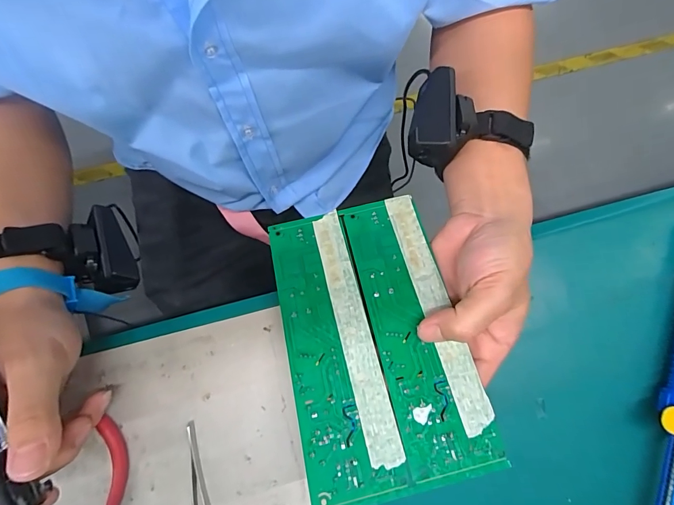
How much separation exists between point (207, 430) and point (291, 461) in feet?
0.215

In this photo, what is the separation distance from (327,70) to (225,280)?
11.47 inches

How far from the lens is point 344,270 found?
27.5cm

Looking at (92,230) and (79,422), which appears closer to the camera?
(79,422)

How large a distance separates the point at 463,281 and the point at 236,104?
241 millimetres

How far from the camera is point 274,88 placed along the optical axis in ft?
1.084

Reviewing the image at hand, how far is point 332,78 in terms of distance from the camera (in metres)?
0.329

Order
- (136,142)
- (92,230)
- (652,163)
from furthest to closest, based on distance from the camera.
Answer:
(652,163) → (136,142) → (92,230)

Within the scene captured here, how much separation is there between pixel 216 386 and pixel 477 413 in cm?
18.5

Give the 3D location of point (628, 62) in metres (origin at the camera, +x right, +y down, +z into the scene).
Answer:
(1.179, -0.765, 1.497)

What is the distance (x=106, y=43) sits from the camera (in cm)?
26.0

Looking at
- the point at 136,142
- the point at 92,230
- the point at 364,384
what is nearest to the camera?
the point at 364,384

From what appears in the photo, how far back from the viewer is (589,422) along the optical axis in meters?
0.294

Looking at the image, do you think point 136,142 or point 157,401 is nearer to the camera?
point 157,401

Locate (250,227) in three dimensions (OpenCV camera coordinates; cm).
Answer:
(-10.7, -3.0, 48.7)

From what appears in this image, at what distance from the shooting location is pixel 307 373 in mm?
242

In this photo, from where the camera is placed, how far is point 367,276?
271mm

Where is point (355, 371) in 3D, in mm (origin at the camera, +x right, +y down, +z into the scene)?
(12, 77, 240)

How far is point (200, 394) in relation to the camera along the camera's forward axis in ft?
0.933

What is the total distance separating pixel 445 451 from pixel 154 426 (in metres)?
0.205

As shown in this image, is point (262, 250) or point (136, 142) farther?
point (262, 250)

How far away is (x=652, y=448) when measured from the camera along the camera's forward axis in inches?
10.08

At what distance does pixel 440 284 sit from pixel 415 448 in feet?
0.349
